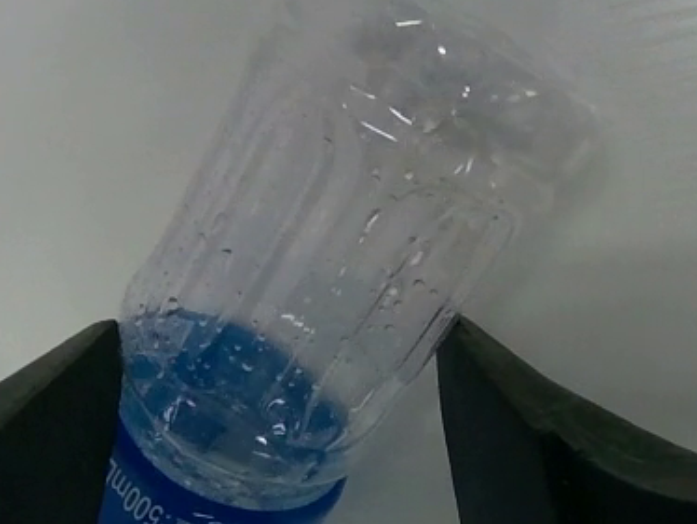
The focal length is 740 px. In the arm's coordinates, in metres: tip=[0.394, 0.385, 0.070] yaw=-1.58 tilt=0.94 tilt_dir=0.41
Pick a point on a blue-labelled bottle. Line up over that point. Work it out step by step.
Blue-labelled bottle: pixel (341, 256)
Going straight down, the gripper lands at: (317, 327)
Offset right in the image ≈ 0.003 m
Offset up in the image ≈ 0.015 m
Image right, in the arm's axes = (cos(yaw), sin(yaw)) = (cos(-1.58), sin(-1.58)) = (-0.009, -1.000)
Image up, in the arm's axes = (-sin(yaw), cos(yaw)) = (1.000, -0.009)
Move = offset right * image right + offset up * image up = 0.003 * (-0.009, -1.000) + 0.015 * (1.000, -0.009) = (0.015, -0.003) m
Goal = tip + move = (0.394, 0.385) + (0.015, -0.003) = (0.409, 0.382) m
Distance to move = sqrt(0.015^2 + (-0.003)^2) = 0.015 m
Already lined up (within 0.02 m)? 0.015 < 0.02, so yes
